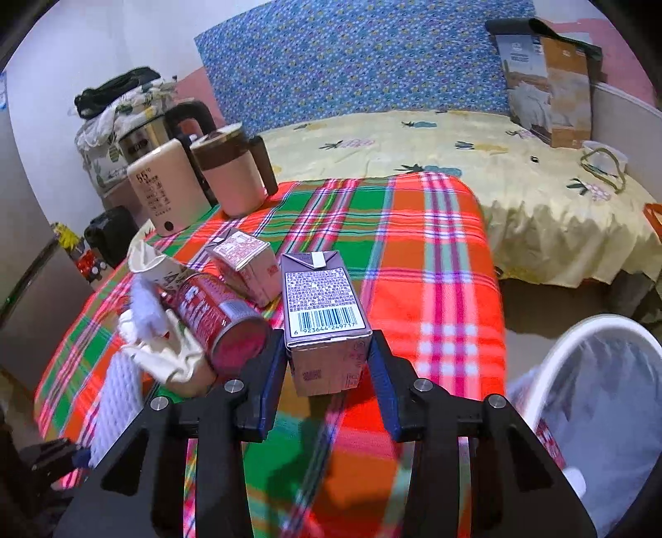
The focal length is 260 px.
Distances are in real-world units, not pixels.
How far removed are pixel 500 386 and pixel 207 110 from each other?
0.52m

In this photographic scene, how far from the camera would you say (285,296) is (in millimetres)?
126

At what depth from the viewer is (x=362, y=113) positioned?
1.13 metres

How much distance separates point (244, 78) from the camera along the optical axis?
3.557 ft

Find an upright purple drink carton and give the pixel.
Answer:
(325, 319)

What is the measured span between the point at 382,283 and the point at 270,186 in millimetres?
231

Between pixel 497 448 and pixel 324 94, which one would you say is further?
pixel 324 94

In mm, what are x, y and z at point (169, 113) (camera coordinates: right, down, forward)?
(-266, -281, 318)

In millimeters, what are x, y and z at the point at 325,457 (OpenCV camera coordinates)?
(2, 107, 123)

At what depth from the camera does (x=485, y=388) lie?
12.6 cm

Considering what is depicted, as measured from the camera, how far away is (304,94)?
3.682 ft

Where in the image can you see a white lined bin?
[600, 397]

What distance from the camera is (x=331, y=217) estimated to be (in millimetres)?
310

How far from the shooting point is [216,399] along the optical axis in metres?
0.07

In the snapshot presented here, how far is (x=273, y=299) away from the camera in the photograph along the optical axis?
0.759 ft

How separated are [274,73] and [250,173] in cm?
118.2

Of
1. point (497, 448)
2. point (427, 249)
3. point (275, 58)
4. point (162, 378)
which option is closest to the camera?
point (497, 448)

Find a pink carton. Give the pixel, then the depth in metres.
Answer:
(244,261), 0.200 metres

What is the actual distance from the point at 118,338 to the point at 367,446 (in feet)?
1.00

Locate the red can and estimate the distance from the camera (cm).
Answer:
(219, 319), 15.8 cm
